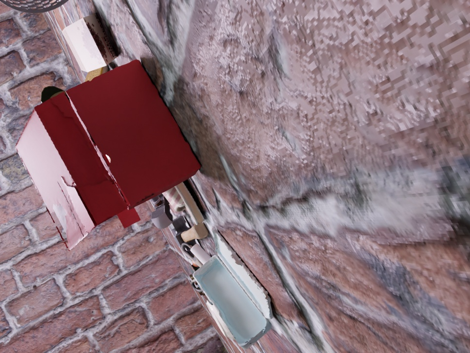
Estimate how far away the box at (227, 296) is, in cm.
81.0
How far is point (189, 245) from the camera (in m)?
1.106
